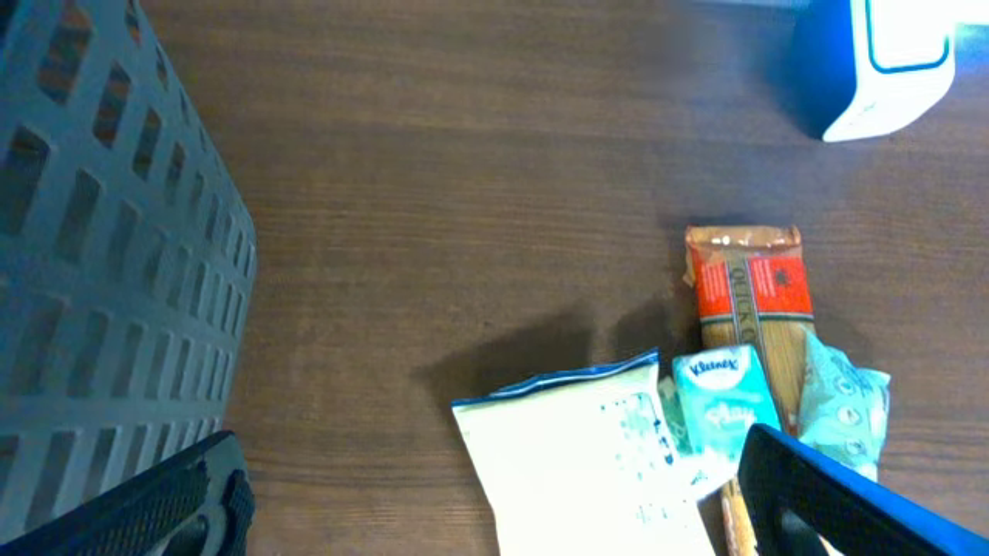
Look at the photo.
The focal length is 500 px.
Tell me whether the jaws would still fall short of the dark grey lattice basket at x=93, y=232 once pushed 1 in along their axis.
Yes
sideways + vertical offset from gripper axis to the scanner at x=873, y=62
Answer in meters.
0.285 m to the right / 0.054 m up
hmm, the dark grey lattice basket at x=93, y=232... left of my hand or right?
Left
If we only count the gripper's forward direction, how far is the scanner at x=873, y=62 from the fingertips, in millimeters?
340 mm
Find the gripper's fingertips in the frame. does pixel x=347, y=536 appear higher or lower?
Lower
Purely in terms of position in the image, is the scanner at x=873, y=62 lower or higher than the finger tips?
Higher
